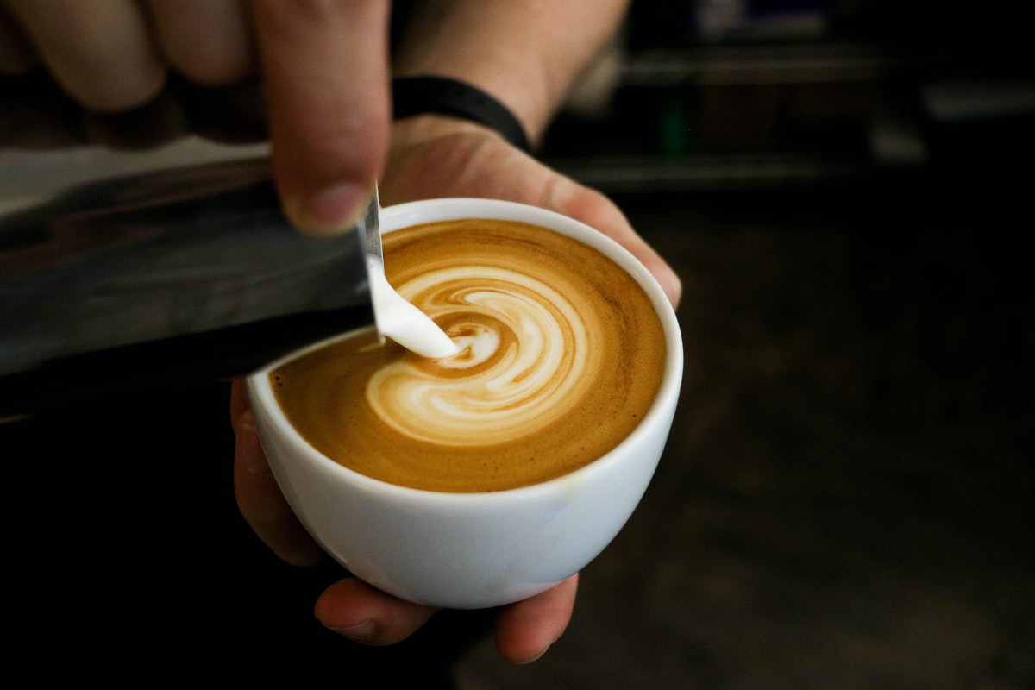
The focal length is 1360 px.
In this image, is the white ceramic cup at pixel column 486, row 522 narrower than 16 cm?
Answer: yes
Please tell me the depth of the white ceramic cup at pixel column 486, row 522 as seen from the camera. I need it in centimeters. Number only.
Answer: 31.5
